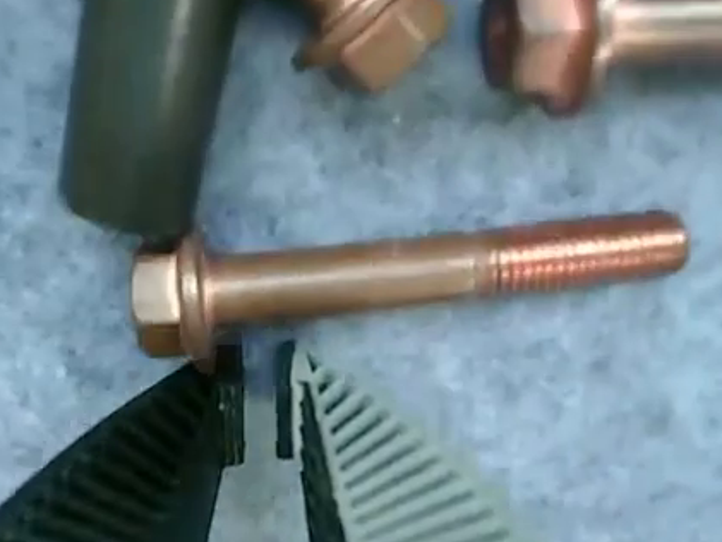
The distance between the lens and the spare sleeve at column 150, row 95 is 0.097 m.
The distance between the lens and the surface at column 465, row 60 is 0.113 m.
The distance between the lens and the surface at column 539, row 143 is 0.119 m.
